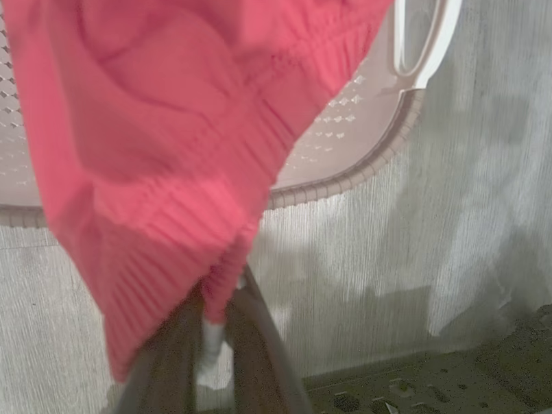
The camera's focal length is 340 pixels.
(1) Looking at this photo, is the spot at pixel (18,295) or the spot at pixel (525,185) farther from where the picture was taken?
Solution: the spot at pixel (525,185)
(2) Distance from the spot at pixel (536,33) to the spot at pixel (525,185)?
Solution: 19.0 centimetres
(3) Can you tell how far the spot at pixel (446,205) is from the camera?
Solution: 46.0 centimetres
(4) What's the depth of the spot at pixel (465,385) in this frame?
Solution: 37.6 centimetres
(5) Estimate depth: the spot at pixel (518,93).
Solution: 46.6 centimetres
